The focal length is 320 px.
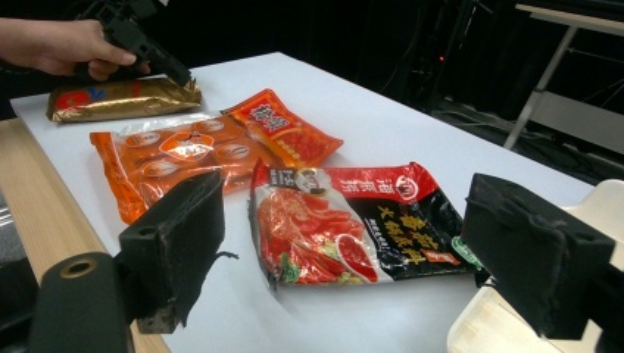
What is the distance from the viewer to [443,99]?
2.218 metres

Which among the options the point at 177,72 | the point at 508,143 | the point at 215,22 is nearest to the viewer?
the point at 177,72

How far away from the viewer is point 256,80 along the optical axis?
596 millimetres

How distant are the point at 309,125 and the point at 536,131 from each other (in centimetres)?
199.3

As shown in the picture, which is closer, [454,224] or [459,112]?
[454,224]

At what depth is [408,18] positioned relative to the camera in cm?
142.3

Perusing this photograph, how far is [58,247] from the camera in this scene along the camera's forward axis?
28.9 cm

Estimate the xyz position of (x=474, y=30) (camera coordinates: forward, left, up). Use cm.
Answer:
(189.7, -98.1, 87.9)

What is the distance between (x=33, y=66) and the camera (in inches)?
16.05

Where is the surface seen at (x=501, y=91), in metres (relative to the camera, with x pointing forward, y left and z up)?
(1.996, -1.198, 0.536)

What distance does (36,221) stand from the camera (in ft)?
1.023

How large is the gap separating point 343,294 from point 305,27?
153.3 centimetres

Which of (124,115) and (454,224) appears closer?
(454,224)

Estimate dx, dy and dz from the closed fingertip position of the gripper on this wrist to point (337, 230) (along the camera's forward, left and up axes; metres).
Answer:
(0.171, -0.015, -0.039)

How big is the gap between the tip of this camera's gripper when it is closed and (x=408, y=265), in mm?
172

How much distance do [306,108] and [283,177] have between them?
237mm

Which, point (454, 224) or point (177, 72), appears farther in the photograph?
point (177, 72)

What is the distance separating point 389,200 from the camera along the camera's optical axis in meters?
0.329

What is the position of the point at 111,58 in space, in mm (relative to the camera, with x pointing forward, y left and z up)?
(438, 276, 165)

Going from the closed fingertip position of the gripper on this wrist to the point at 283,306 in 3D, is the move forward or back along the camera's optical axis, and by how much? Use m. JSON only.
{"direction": "forward", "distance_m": 0.133}

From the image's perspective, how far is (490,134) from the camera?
1.894 metres

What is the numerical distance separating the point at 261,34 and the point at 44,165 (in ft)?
4.286

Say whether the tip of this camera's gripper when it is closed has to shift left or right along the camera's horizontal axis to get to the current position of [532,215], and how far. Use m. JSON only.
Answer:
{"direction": "right", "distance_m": 0.040}

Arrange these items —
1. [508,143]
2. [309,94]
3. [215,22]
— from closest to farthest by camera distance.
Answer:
[309,94] → [215,22] → [508,143]

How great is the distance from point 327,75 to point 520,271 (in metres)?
0.626

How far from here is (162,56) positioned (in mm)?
461

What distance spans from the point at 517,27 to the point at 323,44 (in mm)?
1111
